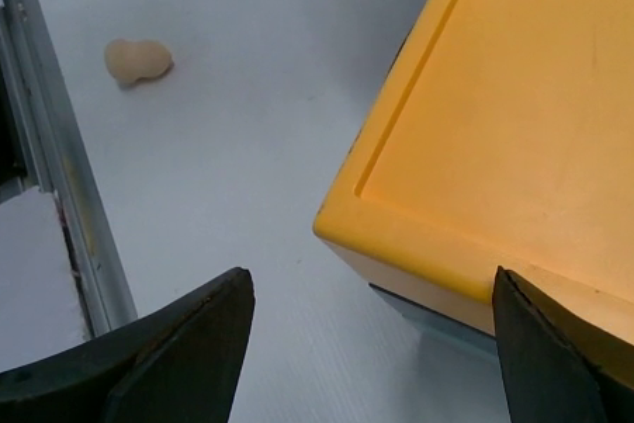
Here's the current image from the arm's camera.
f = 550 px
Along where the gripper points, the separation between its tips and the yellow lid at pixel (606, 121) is 5 centimeters.
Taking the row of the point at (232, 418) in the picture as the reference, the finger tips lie above it.
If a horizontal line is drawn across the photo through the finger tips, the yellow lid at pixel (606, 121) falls above it.
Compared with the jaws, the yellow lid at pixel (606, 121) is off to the right.
